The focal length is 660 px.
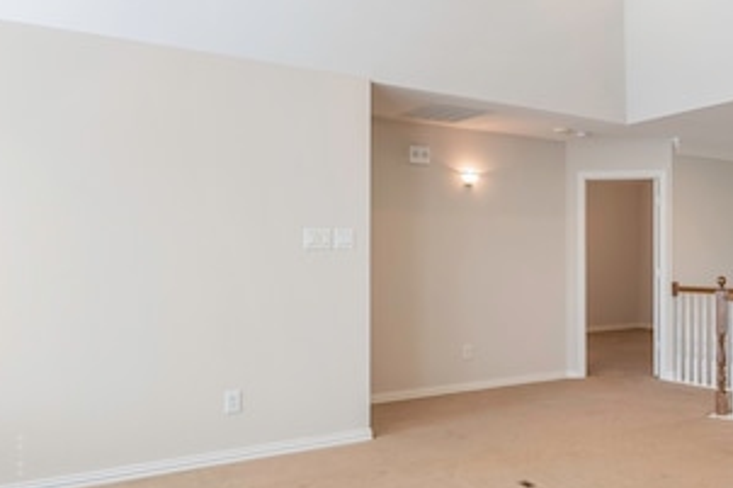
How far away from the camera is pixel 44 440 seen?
160 inches

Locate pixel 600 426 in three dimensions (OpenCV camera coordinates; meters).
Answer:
(1.75, 1.37, 4.65)

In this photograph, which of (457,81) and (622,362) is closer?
(457,81)

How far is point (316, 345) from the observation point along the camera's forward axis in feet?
15.1

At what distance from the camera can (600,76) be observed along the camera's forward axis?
5373 millimetres

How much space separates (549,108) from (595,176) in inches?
66.3

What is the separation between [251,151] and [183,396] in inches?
60.7

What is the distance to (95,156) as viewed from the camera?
13.6ft

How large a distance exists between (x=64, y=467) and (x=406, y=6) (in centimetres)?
342

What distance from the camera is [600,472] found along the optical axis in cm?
367

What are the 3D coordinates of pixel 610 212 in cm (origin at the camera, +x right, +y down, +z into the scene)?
(406, -53, 1028)

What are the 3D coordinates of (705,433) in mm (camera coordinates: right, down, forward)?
(2402, 1359, 4261)

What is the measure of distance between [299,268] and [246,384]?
80 centimetres

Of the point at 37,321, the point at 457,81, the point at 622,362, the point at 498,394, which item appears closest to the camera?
the point at 37,321

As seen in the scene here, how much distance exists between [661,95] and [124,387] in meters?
4.52

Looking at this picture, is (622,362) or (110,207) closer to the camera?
(110,207)

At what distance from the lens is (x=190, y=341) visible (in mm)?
4322

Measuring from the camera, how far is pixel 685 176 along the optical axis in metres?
6.91

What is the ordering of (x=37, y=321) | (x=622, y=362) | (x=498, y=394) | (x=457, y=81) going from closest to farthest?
(x=37, y=321) < (x=457, y=81) < (x=498, y=394) < (x=622, y=362)

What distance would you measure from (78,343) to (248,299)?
91 cm

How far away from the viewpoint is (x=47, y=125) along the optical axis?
4.06 meters

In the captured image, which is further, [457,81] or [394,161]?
[394,161]

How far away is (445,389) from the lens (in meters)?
6.12
